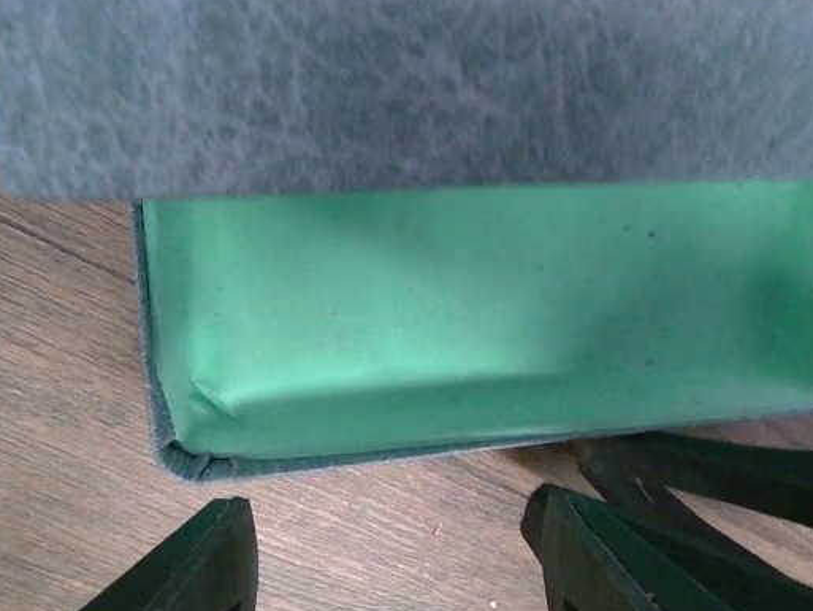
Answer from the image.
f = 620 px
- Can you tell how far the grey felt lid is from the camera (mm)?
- The grey felt lid sits about 49 millimeters away.
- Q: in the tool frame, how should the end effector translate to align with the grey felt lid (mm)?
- 3 millimeters to the right and 67 millimeters up.
